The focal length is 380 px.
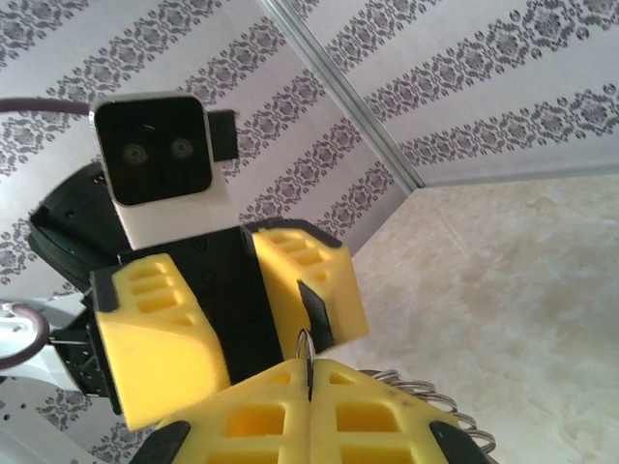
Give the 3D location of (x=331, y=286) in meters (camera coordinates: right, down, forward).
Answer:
(0.006, 0.015, 0.110)

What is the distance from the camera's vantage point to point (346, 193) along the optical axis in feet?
2.940

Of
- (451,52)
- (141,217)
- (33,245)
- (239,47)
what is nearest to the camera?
(141,217)

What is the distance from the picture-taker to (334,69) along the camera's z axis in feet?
2.739

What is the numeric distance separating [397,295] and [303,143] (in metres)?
0.414

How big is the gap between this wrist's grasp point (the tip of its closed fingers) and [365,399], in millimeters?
25

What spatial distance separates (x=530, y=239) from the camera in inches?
19.79

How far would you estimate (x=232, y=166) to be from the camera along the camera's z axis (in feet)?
2.636

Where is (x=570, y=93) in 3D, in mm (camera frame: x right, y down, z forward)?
(343, -188, 495)

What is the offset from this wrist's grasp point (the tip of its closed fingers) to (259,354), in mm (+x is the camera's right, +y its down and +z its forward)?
(-23, 18, 79)

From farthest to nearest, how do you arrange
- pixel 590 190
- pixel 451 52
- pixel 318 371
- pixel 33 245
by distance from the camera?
1. pixel 451 52
2. pixel 590 190
3. pixel 33 245
4. pixel 318 371

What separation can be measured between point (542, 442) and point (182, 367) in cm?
34.3

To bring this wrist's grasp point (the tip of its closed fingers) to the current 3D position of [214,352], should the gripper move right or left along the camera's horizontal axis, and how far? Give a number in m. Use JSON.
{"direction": "left", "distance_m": 0.023}

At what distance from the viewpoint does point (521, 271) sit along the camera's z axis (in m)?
0.471

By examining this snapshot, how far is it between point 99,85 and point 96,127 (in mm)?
695

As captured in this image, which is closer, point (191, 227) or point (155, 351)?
point (155, 351)

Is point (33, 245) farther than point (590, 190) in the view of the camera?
No

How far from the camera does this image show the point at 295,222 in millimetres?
164

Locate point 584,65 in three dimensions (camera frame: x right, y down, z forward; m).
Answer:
(0.334, -0.208, 0.458)

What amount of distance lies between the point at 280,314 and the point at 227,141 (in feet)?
0.266

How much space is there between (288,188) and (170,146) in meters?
0.693

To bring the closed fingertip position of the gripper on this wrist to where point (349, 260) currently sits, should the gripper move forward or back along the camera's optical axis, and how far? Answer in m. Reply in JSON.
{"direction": "forward", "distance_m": 0.036}

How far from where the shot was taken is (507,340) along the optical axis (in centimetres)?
40.9

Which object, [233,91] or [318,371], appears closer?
[318,371]

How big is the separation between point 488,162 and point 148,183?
687mm

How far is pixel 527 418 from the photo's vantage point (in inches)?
13.17

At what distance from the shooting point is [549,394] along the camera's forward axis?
33.6 cm
